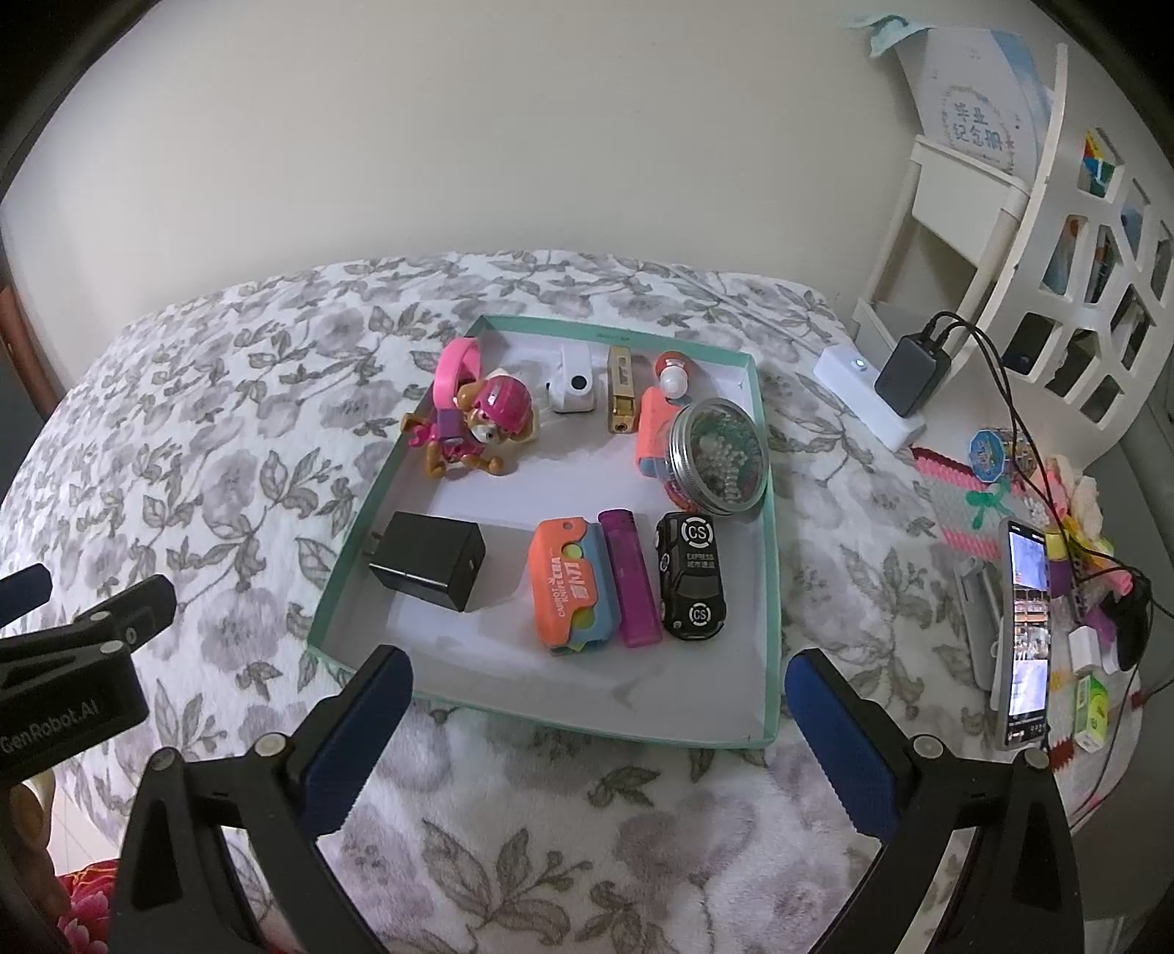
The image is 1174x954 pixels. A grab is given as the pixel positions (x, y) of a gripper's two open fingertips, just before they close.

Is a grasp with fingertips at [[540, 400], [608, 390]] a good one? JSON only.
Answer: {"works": true}

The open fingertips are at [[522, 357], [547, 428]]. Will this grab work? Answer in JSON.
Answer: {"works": false, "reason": "misses"}

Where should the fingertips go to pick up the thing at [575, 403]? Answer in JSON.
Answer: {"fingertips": [[543, 394], [603, 387]]}

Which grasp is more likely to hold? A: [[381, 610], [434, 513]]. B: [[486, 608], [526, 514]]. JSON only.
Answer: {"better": "A", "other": "misses"}

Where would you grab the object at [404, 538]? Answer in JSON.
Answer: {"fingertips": [[384, 630], [452, 504]]}

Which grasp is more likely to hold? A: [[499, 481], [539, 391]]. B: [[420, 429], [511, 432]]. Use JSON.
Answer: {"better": "A", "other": "too_narrow"}

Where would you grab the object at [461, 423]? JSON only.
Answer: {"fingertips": [[395, 439], [539, 423]]}

